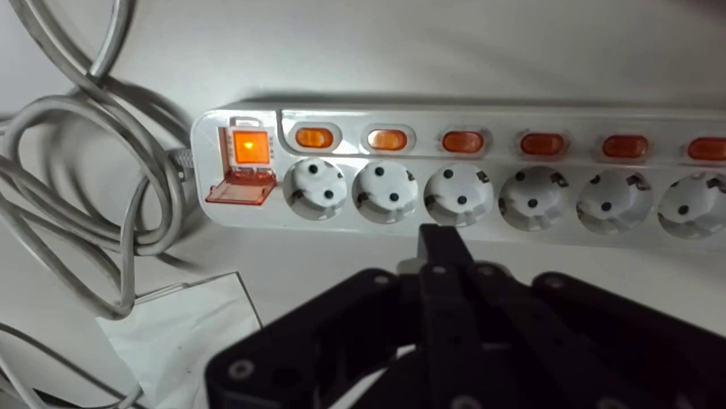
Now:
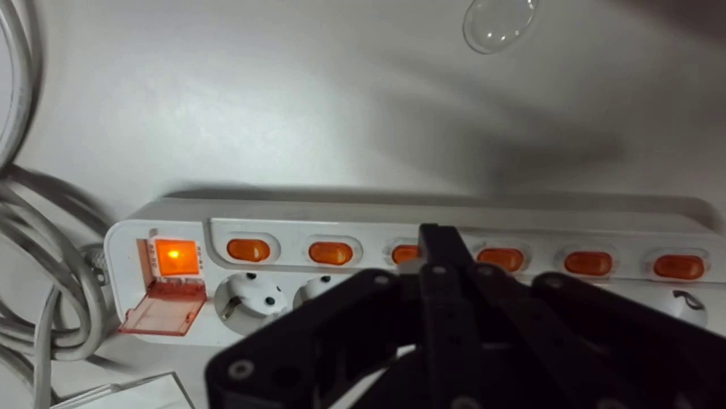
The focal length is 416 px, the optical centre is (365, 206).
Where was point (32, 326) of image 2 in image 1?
[117, 227]
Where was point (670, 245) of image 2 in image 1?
[704, 128]
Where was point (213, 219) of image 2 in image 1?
[284, 111]
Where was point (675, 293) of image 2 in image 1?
[708, 183]
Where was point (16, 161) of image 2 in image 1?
[111, 73]
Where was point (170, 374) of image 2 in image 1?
[234, 273]
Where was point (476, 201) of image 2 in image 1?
[519, 104]
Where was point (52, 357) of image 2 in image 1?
[135, 253]
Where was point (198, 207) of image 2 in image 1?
[269, 105]
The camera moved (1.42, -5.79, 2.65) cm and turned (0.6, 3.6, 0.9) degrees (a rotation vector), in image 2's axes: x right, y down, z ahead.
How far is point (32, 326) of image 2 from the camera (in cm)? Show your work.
Same point in image 1: (117, 227)
Lens distortion: small
Corrected for the turn = (117, 227) rotated by (-0.6, -3.6, -0.9) degrees = (80, 237)
Parallax in y = 237 - 326 = -89 px
Pixels from centre = 237 - 206 = 31 px
Depth = (focal length * move down - pixels from centre * move ahead) / parallax = (416 * (-5.79) - 31 * 2.65) / (-89) = (-2408.64 - 82.15) / (-89) = -2490.79 / (-89) = 28.0 cm
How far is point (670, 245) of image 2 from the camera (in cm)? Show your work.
Same point in image 1: (704, 128)
Lens distortion: small
Corrected for the turn = (704, 128) rotated by (-0.6, -3.6, -0.9) degrees = (661, 131)
Parallax in y = 131 - 245 = -114 px
Pixels from centre = 131 - 206 = -75 px
Depth = (focal length * move down - pixels from centre * move ahead) / parallax = (416 * (-5.79) - (-75) * 2.65) / (-114) = (-2408.64 - (-198.75)) / (-114) = -2209.89 / (-114) = 19.4 cm
